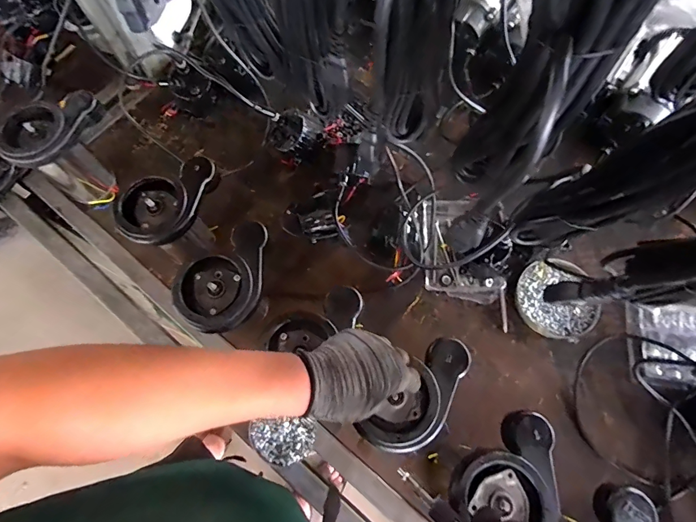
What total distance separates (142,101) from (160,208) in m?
0.415

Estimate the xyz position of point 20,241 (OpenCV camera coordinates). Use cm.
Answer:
(-133.0, -8.0, 159.2)

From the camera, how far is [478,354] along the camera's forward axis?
0.709 m

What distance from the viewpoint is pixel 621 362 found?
700mm

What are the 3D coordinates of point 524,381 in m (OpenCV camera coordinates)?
(0.302, 0.206, 0.688)

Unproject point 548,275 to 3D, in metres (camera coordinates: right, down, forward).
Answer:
(0.367, 0.027, 0.734)

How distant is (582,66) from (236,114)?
0.786m

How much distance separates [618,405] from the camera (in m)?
0.679

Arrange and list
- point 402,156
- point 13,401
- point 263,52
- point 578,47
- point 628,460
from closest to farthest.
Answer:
point 578,47
point 13,401
point 263,52
point 628,460
point 402,156

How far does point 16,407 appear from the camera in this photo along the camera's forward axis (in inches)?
10.72

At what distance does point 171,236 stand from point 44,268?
153.4 cm

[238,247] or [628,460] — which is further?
[628,460]

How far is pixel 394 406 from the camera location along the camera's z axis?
505 millimetres

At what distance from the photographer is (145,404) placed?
334 millimetres

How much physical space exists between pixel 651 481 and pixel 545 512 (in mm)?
317

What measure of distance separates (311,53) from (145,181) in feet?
1.271

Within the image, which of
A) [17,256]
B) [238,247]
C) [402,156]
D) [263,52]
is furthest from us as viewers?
[17,256]

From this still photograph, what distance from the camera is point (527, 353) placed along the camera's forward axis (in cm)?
70.0

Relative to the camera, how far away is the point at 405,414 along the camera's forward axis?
50.5 centimetres

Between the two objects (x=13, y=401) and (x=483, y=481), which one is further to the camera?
(x=483, y=481)

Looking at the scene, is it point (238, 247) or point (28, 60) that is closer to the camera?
point (238, 247)

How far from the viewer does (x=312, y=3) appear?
32.8 cm

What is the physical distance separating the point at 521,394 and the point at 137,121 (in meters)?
0.941
